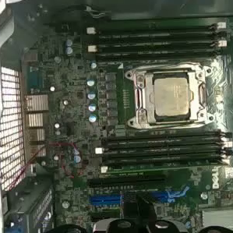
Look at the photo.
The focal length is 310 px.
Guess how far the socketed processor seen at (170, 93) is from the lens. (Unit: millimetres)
around 352mm
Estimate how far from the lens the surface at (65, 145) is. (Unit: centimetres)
around 36.0cm
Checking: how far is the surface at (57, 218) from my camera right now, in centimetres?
around 36.7cm
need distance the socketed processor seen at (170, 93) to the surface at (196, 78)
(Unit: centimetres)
around 3.6cm
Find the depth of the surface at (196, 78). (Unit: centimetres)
around 35.3cm
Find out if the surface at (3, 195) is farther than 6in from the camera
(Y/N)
Y
